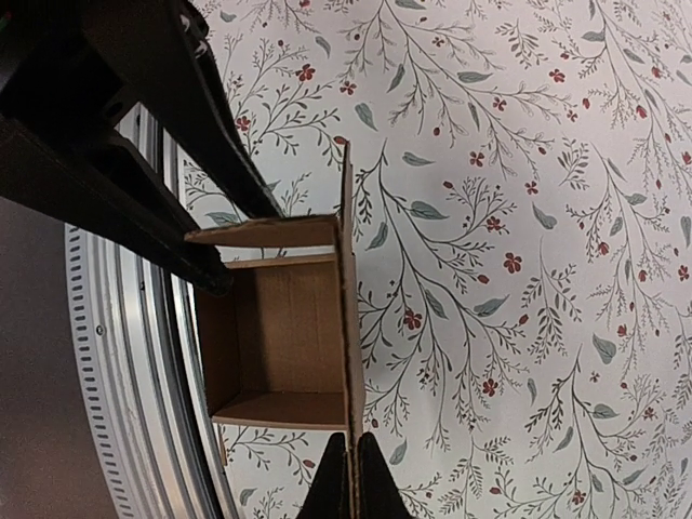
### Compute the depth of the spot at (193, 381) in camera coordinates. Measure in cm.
32.1 cm

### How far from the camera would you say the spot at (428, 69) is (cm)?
31.0 cm

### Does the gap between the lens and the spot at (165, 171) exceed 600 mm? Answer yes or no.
No

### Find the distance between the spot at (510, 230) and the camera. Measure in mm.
288 mm

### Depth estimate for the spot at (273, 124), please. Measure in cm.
32.1 cm

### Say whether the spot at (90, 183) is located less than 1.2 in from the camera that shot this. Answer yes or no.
No

